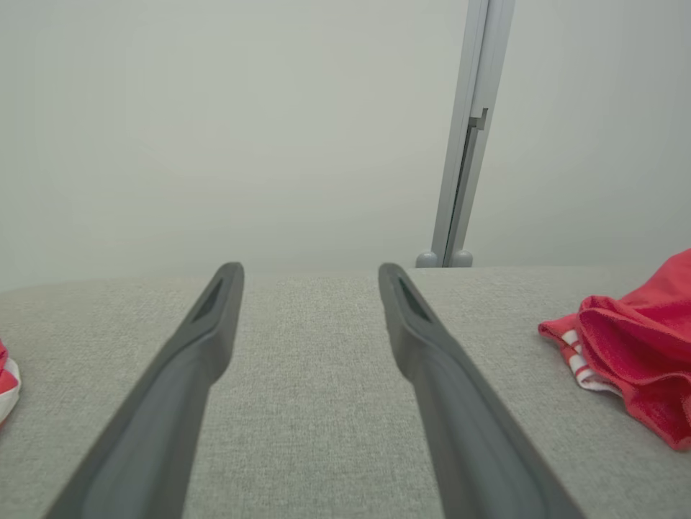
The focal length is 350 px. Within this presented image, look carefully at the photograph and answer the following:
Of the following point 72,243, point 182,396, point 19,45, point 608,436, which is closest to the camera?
point 182,396

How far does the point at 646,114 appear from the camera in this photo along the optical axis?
59.4cm

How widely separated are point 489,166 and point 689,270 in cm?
39.8

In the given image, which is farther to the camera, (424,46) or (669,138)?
(669,138)

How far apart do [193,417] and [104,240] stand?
2.243 feet

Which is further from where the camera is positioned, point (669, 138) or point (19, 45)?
point (669, 138)

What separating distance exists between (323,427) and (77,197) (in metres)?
0.617

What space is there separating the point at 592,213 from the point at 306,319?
2.084 ft

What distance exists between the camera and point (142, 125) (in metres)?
0.528

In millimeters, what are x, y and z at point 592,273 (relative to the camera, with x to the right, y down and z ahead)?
(263, 15, 388)

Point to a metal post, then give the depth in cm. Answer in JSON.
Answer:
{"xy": [466, 143], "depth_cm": 61.0}

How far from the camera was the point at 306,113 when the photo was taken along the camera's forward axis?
54.7cm

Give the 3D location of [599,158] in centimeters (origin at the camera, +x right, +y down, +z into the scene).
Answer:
(43.9, -17.5, 62.5)

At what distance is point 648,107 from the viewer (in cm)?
58.9

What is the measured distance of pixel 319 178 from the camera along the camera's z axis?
596mm

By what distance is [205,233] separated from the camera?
624mm

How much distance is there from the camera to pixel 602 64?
1.810 ft

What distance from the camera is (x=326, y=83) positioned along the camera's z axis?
52.9 centimetres
